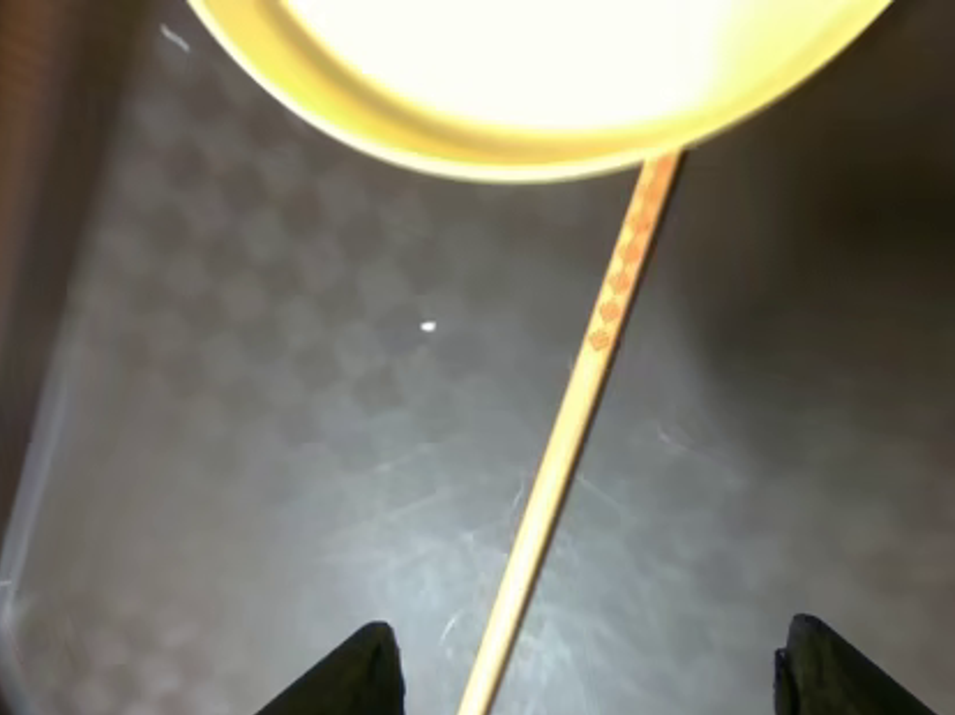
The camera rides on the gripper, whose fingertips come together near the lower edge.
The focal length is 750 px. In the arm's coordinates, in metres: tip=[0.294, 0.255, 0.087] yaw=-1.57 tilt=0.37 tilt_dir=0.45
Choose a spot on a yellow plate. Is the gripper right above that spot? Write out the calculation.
Yellow plate: pixel (517, 72)
Going straight down, the gripper lands at: (642, 514)
Error right in the picture ≈ -0.030 m
Error up in the picture ≈ 0.106 m
Picture right, in the arm's axes = (cos(yaw), sin(yaw)) = (cos(-1.57), sin(-1.57)) = (0.001, -1.000)
Picture up, in the arm's axes = (-sin(yaw), cos(yaw)) = (1.000, 0.001)
Move = error right × picture right + error up × picture up = -0.030 × (0.001, -1.000) + 0.106 × (1.000, 0.001) = (0.106, 0.030) m
New position = tip + move = (0.294, 0.255) + (0.106, 0.030) = (0.400, 0.285) m
Distance to move = √(0.106² + 0.030²) = 0.110 m
Lined up (within 0.02 m)? 0.110 ≥ 0.02, so no
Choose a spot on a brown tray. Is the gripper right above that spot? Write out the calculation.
Brown tray: pixel (953, 464)
Going straight down, the gripper lands at: (642, 514)
Error right in the picture ≈ 0.072 m
Error up in the picture ≈ 0.015 m
Picture right, in the arm's axes = (cos(yaw), sin(yaw)) = (cos(-1.57), sin(-1.57)) = (0.001, -1.000)
Picture up, in the arm's axes = (-sin(yaw), cos(yaw)) = (1.000, 0.001)
Move = error right × picture right + error up × picture up = 0.072 × (0.001, -1.000) + 0.015 × (1.000, 0.001) = (0.015, -0.072) m
New position = tip + move = (0.294, 0.255) + (0.015, -0.072) = (0.309, 0.183) m
Distance to move = √(0.015² + (-0.072)²) = 0.074 m
Lined up (within 0.02 m)? 0.074 ≥ 0.02, so no
